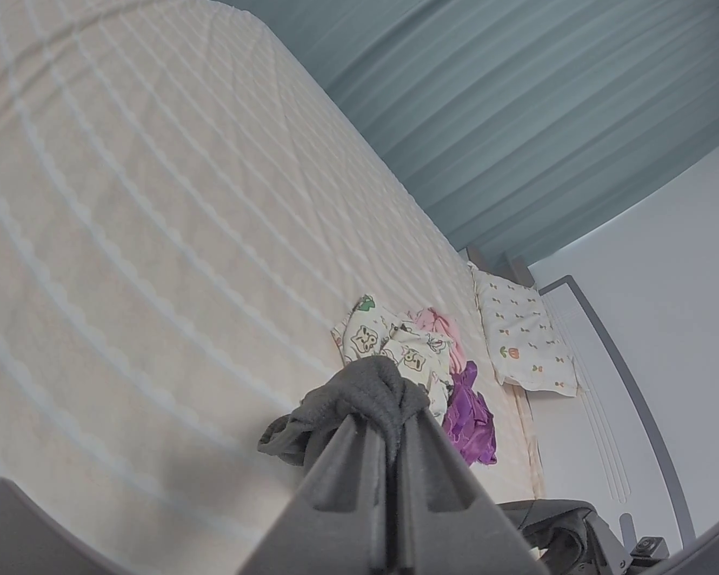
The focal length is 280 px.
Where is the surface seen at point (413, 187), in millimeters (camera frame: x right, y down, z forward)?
(310, -586, 1556)

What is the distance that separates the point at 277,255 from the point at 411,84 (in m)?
1.322

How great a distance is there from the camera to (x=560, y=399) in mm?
923

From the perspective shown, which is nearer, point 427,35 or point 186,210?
point 186,210

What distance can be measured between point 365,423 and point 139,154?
0.448 m

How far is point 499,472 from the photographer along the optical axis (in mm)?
639

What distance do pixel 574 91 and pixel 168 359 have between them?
186.0 centimetres

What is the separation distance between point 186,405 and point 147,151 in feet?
1.127

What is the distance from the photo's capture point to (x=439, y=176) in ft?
4.855

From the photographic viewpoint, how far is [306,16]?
1.105 m

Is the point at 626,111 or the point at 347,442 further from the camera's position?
the point at 626,111

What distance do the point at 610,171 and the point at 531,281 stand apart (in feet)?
2.755

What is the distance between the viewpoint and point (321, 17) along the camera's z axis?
1.096 metres

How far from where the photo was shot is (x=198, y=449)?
24.2 centimetres

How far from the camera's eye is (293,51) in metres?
1.230

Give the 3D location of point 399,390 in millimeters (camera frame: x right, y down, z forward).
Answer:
(13, 35, 92)

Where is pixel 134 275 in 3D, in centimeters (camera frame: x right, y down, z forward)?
(-24.7, -0.8, 26.6)

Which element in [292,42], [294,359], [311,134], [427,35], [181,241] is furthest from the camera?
[292,42]

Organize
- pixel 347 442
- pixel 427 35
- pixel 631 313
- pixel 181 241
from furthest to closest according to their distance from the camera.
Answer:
1. pixel 427 35
2. pixel 631 313
3. pixel 181 241
4. pixel 347 442

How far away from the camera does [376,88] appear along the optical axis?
1.275m

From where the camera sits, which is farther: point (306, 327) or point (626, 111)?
point (626, 111)

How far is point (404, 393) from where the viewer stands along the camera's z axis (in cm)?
9.2

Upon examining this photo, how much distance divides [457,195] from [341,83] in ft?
3.013
